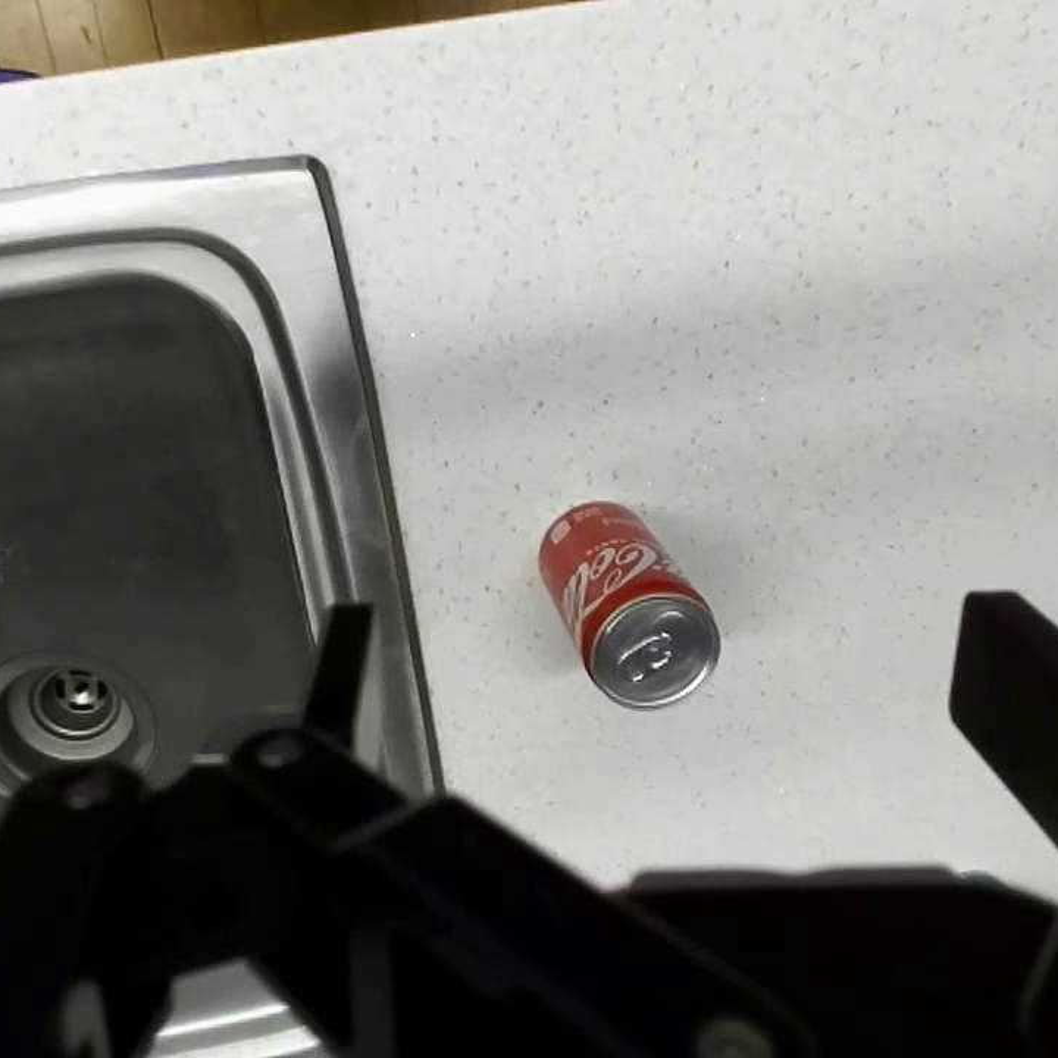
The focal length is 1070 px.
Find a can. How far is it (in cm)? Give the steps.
Position in the image: (635, 612)
Edges: (574, 642), (676, 566)
Span in pixels = √((676 - 574)² + (642 - 566)²) = 127 px
True span ≈ 5.3 cm
Distance = focal length × true span / span in pixels = 1070 × 5.3 / 127 = 44.7 cm
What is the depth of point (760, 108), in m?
0.461
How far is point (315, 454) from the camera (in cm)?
49.1
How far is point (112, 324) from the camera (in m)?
0.579
